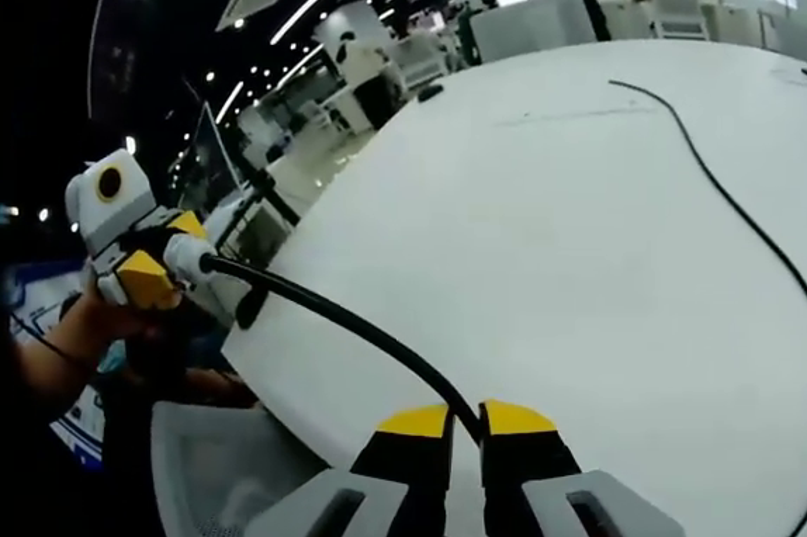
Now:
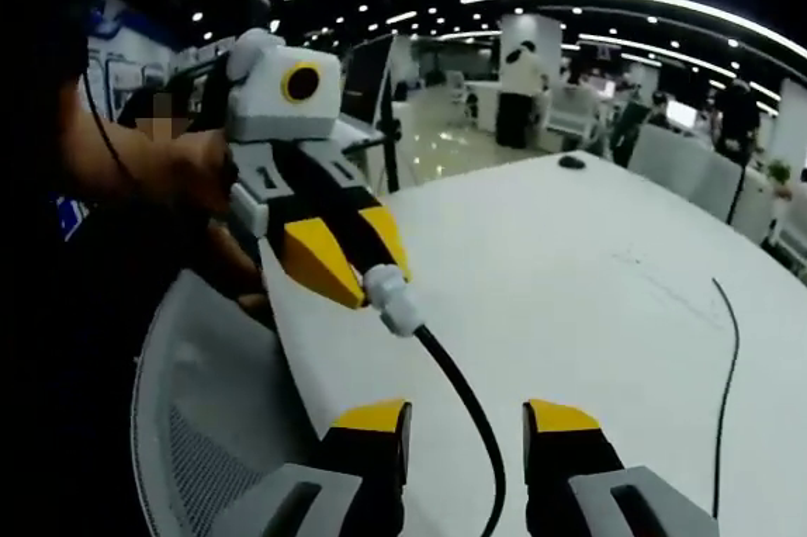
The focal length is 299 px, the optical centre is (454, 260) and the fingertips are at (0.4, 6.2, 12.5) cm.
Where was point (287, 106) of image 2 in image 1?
[109, 206]
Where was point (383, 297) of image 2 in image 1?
[174, 258]
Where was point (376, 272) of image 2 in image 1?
[167, 246]
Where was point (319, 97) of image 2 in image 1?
[127, 183]
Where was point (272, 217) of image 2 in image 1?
[116, 277]
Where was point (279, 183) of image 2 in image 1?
[123, 252]
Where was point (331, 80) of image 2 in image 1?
[133, 163]
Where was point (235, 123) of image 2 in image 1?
[92, 242]
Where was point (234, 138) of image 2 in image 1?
[98, 254]
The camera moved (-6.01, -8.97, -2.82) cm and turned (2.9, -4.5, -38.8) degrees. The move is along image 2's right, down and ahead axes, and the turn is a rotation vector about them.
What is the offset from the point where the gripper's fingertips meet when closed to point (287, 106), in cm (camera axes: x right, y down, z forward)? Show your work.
In image 1: (109, 206)
Lens distortion: too large to triangulate
Depth by eye ≈ 15.4 cm
Right of the camera ≈ -11.0 cm
Down from the camera ≈ -10.1 cm
Offset = (right, down, depth) - fingertips = (-11.0, -10.1, 15.4) - (0.4, 6.2, 12.5) = (-11.4, -16.3, 2.9) cm
Between the fingers? no
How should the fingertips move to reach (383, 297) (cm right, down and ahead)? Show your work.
In image 1: (174, 258)
Lens distortion: too large to triangulate
Depth by eye ≈ 13.3 cm
Right of the camera ≈ -3.3 cm
Down from the camera ≈ 1.7 cm
Offset = (right, down, depth) - fingertips = (-3.3, 1.7, 13.3) - (0.4, 6.2, 12.5) = (-3.7, -4.5, 0.8) cm
Between the fingers? no
